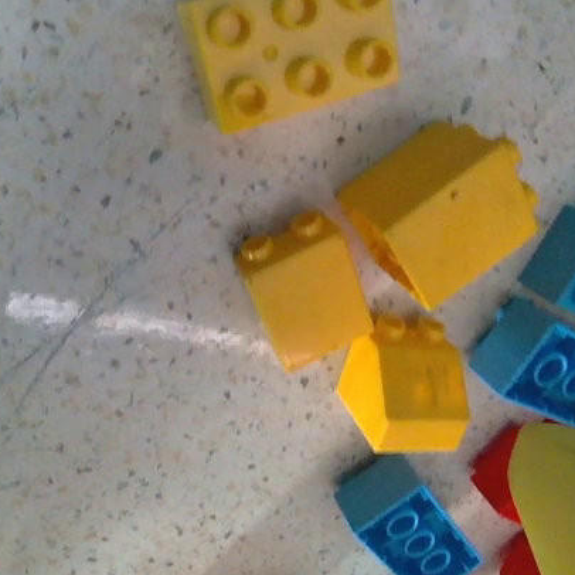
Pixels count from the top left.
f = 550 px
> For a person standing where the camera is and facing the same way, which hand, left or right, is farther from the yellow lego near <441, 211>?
left
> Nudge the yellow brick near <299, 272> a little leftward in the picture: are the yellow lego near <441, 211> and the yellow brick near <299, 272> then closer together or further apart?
further apart
